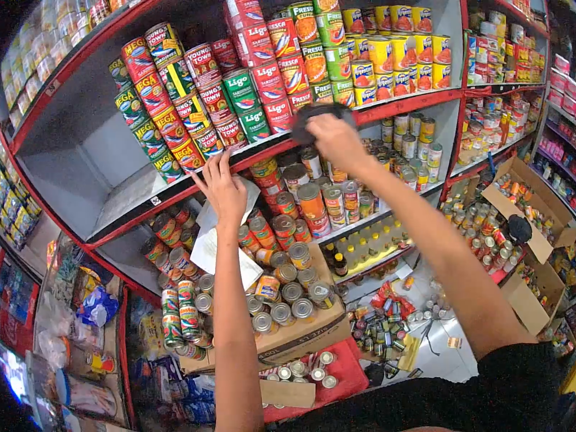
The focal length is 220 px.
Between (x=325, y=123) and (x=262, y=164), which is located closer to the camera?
(x=325, y=123)

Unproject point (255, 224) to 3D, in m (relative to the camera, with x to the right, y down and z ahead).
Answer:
(-0.094, 0.024, 0.639)

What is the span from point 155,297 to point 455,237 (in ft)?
3.223

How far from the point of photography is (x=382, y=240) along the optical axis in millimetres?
992

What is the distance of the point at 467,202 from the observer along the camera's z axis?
973 millimetres

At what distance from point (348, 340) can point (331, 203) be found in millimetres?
601

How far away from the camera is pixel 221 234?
40.5cm

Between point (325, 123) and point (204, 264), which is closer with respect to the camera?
point (325, 123)

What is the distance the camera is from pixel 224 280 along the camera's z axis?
0.358 meters

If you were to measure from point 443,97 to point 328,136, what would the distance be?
40.7cm

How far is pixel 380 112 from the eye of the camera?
1.411 feet

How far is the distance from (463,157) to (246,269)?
97.3 centimetres

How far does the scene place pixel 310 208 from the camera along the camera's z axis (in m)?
0.626

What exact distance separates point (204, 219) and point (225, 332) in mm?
437

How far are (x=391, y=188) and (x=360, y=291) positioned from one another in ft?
3.875

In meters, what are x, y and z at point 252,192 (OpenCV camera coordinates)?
(-0.103, -0.067, 0.627)

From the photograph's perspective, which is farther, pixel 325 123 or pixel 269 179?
pixel 269 179

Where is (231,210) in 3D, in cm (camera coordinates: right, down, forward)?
(-10.5, -1.0, 40.2)

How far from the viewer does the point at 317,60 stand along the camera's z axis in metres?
0.355

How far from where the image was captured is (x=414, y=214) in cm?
31.5

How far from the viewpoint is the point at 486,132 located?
639mm
